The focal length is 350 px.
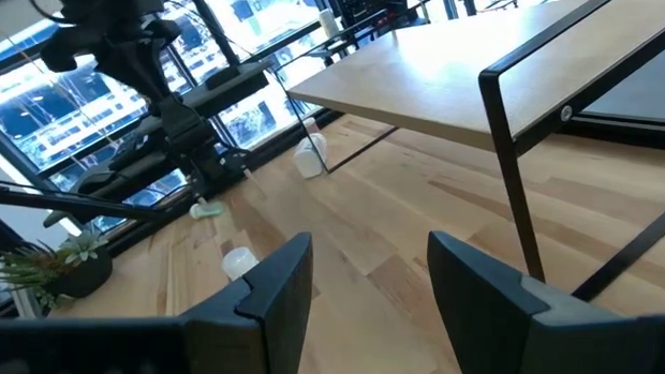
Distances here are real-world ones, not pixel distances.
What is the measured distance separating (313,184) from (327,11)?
2953mm

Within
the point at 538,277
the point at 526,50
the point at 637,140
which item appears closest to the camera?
the point at 526,50

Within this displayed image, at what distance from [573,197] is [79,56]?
567 millimetres

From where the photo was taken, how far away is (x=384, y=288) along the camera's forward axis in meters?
0.321

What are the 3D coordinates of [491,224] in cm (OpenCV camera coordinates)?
(15.3, 3.6, 32.8)

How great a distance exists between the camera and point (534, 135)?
0.162 meters

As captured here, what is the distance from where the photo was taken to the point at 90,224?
0.687 m

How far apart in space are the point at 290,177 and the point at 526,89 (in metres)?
0.482

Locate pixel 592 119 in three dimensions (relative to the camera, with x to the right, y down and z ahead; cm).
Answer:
(28.3, -7.3, 36.6)

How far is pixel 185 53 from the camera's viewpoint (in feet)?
10.137

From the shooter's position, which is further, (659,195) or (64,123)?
(64,123)

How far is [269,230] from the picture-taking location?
50.4 centimetres

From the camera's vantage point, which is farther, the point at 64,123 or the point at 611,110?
the point at 64,123

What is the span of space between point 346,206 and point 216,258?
208 millimetres

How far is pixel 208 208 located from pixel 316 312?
0.411 metres

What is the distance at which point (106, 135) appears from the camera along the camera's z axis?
3.010m

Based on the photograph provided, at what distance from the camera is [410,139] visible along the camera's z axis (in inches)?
21.59

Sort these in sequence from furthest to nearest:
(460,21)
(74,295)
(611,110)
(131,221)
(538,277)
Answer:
(131,221) > (74,295) > (460,21) > (611,110) > (538,277)

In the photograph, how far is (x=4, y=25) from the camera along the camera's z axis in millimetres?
2712

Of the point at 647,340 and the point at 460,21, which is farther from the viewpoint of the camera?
the point at 460,21

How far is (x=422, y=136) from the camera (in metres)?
0.542

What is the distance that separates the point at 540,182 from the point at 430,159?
15.3 cm

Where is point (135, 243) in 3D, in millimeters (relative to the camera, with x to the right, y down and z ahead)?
(-392, 114, 701)
